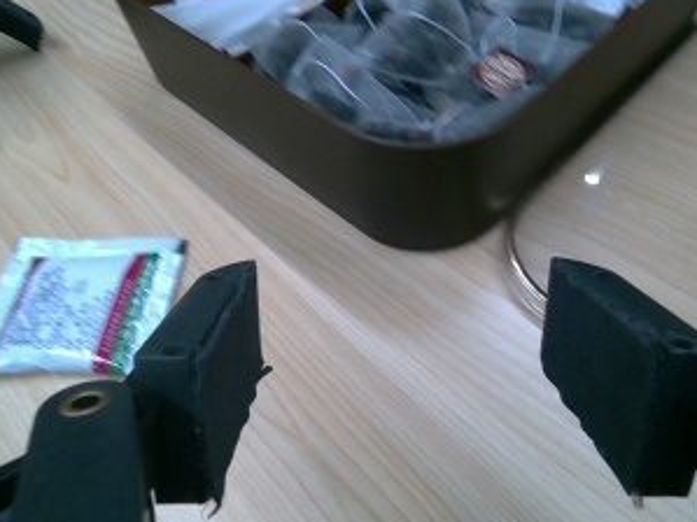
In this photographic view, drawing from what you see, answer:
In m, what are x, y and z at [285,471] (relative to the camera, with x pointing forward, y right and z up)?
(0.179, -0.022, -0.074)

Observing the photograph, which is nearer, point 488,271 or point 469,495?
point 469,495

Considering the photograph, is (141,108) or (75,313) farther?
(141,108)

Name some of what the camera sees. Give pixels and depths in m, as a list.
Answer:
- sachet (78, 306): 0.222 m
- box wall (392, 178): 0.183 m

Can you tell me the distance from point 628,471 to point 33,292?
0.243 meters

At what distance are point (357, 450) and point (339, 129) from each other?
115 mm

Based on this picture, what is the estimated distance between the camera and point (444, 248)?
0.217m

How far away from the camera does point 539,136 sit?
7.82 inches

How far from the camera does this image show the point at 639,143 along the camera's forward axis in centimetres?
23.8

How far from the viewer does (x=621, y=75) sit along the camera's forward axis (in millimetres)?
229

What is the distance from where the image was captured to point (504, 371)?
18.7 cm

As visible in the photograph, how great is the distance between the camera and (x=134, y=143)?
28.8cm

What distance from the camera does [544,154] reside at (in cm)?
21.2

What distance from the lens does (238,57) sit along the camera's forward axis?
231mm

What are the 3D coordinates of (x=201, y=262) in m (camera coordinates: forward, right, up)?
(0.234, -0.067, -0.001)

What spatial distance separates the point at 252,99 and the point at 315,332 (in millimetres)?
105

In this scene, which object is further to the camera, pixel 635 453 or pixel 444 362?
pixel 444 362
